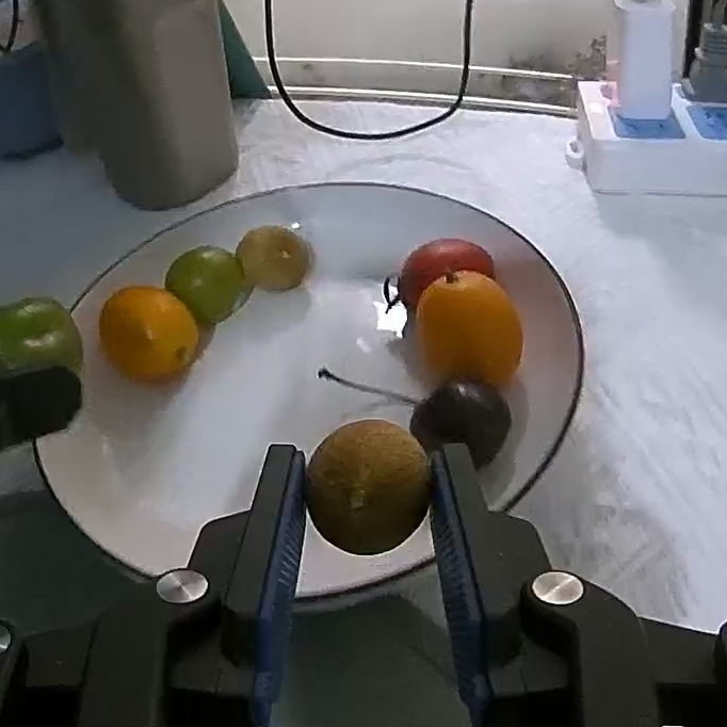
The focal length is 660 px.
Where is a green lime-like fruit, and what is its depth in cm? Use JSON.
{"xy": [210, 283], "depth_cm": 23.8}
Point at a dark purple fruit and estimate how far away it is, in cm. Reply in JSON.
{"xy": [463, 416], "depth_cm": 17.5}
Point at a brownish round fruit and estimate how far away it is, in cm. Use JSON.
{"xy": [370, 487], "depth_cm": 11.1}
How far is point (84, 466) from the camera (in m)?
0.187
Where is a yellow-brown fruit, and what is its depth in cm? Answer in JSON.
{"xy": [274, 256], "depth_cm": 24.7}
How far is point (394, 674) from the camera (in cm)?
14.9
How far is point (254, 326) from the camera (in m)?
0.246
